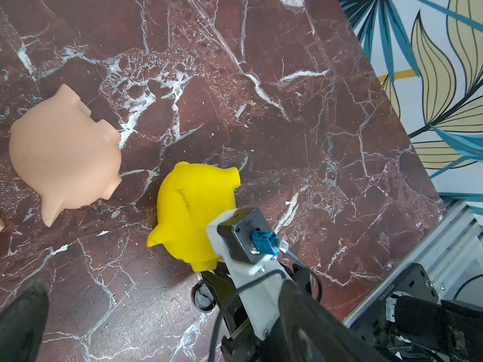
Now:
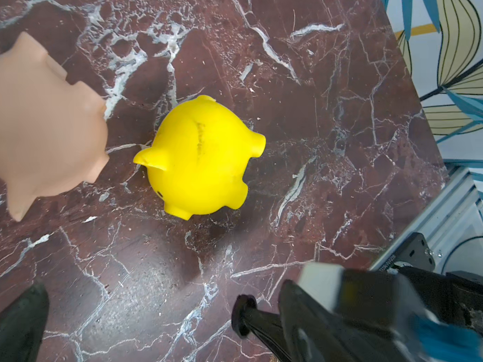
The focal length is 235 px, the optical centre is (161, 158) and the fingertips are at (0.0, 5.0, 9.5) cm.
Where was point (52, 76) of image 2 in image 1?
[81, 116]
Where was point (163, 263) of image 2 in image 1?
[166, 277]
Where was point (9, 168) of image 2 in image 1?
[44, 185]
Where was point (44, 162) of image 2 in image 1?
[69, 182]
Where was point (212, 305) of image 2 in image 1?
[210, 321]
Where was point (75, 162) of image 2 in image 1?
[94, 183]
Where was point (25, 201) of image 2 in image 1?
[54, 212]
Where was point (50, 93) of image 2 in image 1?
[78, 128]
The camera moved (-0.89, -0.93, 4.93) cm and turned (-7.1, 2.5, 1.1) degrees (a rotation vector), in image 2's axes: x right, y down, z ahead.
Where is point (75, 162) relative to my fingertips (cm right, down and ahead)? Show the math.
In image 1: (94, 183)
Lens distortion: small
Without the rotation = (94, 183) rotated by (7.1, -2.5, -1.1) degrees = (83, 155)
Shift in x = 83 - 75 = 8 px, too small to triangulate
Depth ≈ 18.7 cm
Right of the camera = (x - centre x) × depth / focal length = (75 - 161) × 18.7 / 235 = -6.8 cm
Down from the camera = (y - centre y) × depth / focal length = (162 - 158) × 18.7 / 235 = 0.3 cm
From the fingertips = (right, down, depth) - fingertips = (-6.8, 0.3, 18.7) - (0.0, 5.0, 9.5) = (-6.8, -4.7, 9.2) cm
Between the fingers? no
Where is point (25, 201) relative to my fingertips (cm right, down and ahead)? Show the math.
In image 1: (54, 212)
Lens distortion: small
Without the rotation = (54, 212) rotated by (7.1, -2.5, -1.1) degrees = (45, 185)
Shift in x = 45 - 25 = 20 px
Pixels from centre = 45 - 161 = -116 px
Depth = (focal length × move right - pixels from centre × move ahead) / shift = (235 × (-0.89) - (-116) × 4.93) / 20 = (-209.15 - (-571.88)) / 20 = 362.73 / 20 = 18.1 cm
Right of the camera ≈ -10.5 cm
Down from the camera ≈ 3.1 cm
From the fingertips = (right, down, depth) - fingertips = (-10.5, 3.1, 18.1) - (0.0, 5.0, 9.5) = (-10.5, -1.9, 8.6) cm
Between the fingers? no
